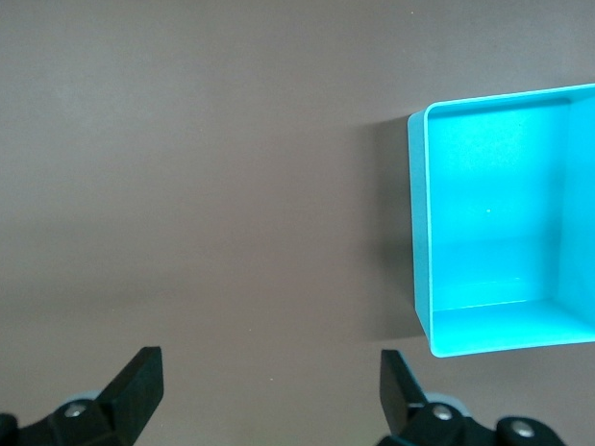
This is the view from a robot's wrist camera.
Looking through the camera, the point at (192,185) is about 53.2 centimetres away.
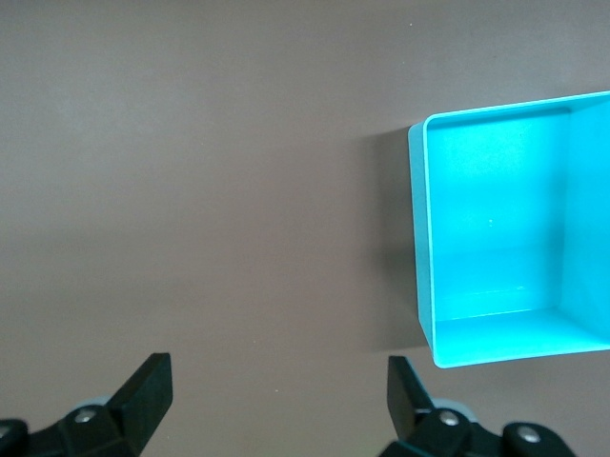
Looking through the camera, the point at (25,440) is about 10.2 centimetres away.
